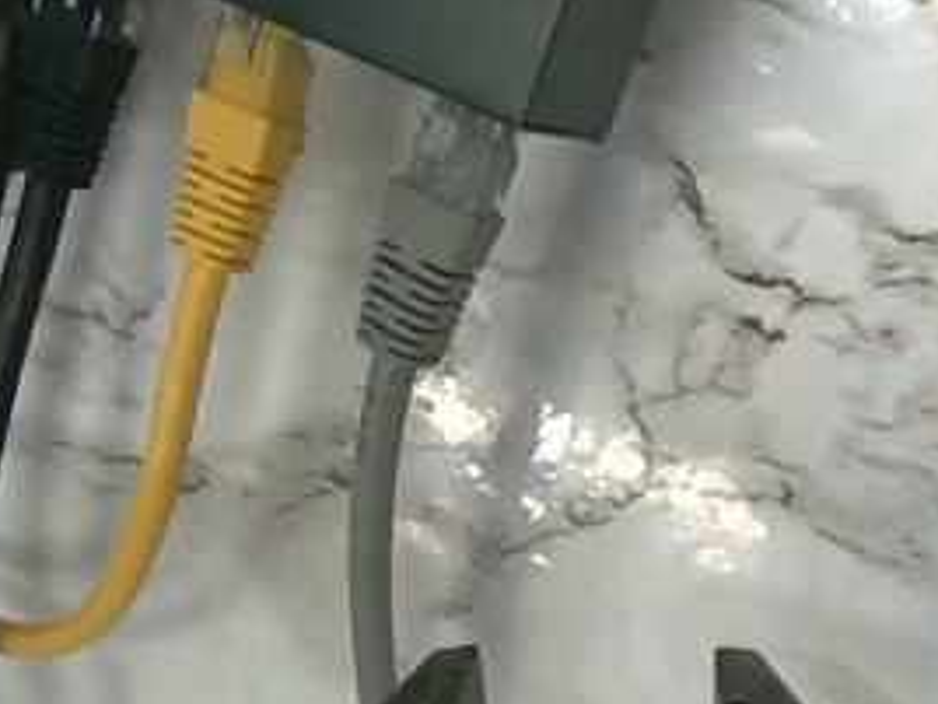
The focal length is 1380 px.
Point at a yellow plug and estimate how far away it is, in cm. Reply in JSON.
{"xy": [246, 110], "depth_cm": 17.5}
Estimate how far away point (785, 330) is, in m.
0.19
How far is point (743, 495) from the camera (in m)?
0.20
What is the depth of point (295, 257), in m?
0.21
